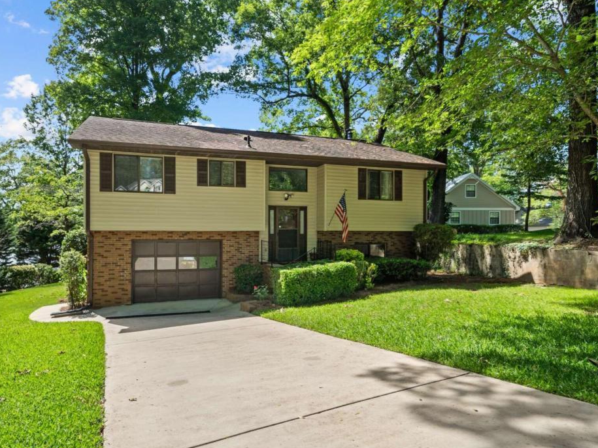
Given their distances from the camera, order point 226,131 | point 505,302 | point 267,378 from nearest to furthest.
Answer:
point 267,378 → point 505,302 → point 226,131

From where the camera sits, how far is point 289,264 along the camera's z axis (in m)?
11.7

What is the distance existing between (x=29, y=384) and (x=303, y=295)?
697 cm

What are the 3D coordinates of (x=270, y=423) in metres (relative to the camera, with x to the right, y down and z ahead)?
(-0.29, 1.94, 3.42)

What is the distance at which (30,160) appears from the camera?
2931 centimetres

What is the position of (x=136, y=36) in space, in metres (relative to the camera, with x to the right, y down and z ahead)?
(-9.73, -11.15, 20.93)

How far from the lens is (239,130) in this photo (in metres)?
15.6

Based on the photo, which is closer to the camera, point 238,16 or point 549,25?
point 549,25

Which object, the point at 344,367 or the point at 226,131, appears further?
the point at 226,131

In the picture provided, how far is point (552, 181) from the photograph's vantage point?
87.1 ft

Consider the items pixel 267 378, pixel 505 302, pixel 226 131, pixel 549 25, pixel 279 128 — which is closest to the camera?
pixel 267 378

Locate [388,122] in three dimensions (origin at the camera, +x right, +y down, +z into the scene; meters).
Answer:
(3.30, -3.81, 14.10)

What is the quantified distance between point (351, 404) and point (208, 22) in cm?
2675

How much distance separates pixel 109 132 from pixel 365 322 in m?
9.54

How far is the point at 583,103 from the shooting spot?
398 inches

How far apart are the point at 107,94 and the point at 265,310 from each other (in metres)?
20.3

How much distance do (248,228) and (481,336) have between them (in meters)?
7.99

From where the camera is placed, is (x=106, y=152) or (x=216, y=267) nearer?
(x=106, y=152)

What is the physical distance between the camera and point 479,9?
31.6ft

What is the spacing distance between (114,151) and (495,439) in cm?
1124

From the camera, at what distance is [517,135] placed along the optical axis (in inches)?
529

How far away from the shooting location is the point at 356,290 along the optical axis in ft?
38.7

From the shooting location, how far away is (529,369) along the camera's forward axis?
192 inches
